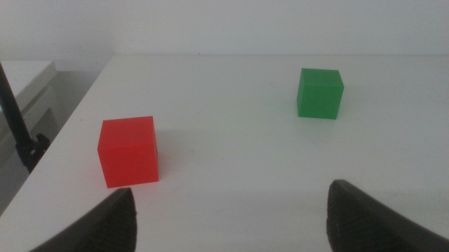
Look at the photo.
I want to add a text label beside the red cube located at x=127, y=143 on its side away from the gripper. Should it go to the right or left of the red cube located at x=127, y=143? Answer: left
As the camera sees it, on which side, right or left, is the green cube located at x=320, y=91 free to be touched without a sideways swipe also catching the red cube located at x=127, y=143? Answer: right
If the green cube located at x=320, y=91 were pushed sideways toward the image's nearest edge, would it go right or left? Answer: right
